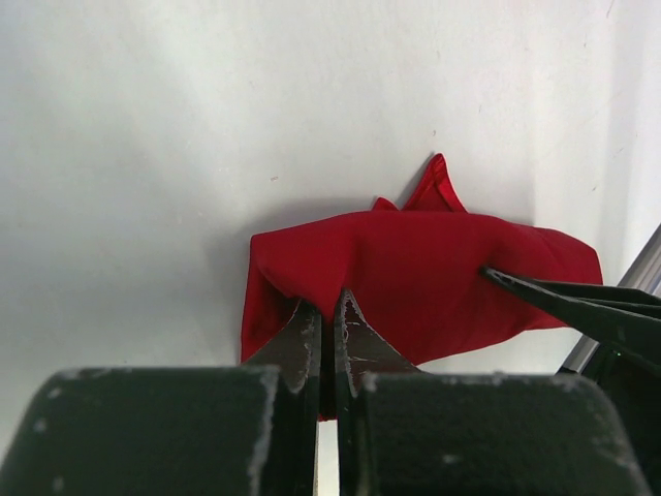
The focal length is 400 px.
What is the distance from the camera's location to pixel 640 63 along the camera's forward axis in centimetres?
35.7

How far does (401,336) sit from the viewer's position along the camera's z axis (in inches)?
7.56

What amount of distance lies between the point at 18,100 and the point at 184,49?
43 mm

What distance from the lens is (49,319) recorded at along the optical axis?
0.346 ft

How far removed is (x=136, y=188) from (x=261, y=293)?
52mm

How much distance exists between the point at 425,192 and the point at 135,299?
133 millimetres

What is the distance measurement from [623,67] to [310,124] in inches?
13.00

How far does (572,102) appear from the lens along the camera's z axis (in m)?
0.282

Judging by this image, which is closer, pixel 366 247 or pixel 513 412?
pixel 513 412

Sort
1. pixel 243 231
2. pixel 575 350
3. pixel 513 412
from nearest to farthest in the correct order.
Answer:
pixel 513 412, pixel 243 231, pixel 575 350

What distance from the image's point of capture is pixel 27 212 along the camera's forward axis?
0.098 meters

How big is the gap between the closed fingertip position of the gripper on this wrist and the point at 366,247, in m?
0.025

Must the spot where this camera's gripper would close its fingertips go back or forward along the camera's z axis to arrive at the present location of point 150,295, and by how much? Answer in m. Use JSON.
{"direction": "back", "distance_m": 0.028}

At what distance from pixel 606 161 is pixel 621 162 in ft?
0.150

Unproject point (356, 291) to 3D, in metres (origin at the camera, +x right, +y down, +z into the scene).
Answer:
(0.009, 0.018, 0.165)

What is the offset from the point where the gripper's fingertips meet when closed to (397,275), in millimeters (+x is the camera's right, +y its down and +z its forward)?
(29, -6, 26)

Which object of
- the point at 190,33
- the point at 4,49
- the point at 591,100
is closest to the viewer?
the point at 4,49

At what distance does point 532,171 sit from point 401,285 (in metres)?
0.150

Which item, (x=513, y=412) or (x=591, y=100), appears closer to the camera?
(x=513, y=412)

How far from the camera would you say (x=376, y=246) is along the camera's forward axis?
16.3 cm

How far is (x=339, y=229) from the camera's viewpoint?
5.89 inches

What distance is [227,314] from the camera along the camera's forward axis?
140 millimetres

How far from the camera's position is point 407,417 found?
31mm

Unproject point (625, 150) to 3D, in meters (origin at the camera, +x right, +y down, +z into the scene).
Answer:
(0.283, -0.094, 0.385)

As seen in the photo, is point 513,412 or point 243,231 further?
point 243,231

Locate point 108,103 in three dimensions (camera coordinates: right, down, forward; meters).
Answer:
(-0.059, -0.037, 0.103)

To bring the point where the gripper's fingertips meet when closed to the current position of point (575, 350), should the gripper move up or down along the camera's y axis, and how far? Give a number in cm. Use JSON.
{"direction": "down", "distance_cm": 8.7}
